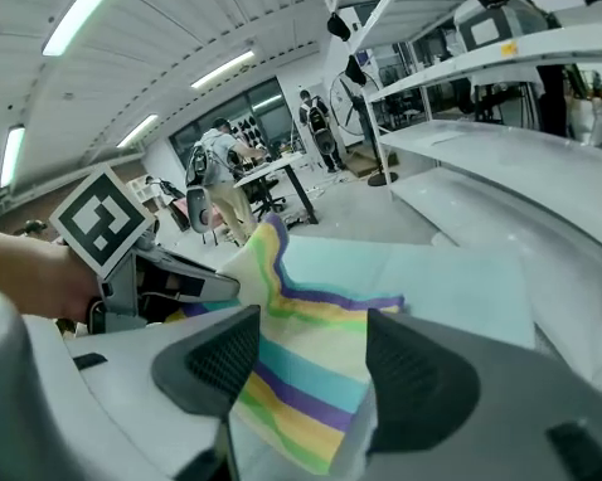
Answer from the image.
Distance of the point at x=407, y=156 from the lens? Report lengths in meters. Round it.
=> About 2.2 m
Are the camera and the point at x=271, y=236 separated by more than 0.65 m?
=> No
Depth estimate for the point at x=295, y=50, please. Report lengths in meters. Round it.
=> About 3.1 m
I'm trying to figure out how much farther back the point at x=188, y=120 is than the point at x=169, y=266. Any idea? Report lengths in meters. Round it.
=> About 3.8 m
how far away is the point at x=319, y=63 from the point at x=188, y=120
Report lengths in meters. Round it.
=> About 3.6 m
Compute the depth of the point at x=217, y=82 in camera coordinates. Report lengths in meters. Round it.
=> About 3.3 m
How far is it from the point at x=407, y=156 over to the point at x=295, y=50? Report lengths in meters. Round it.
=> About 3.6 m
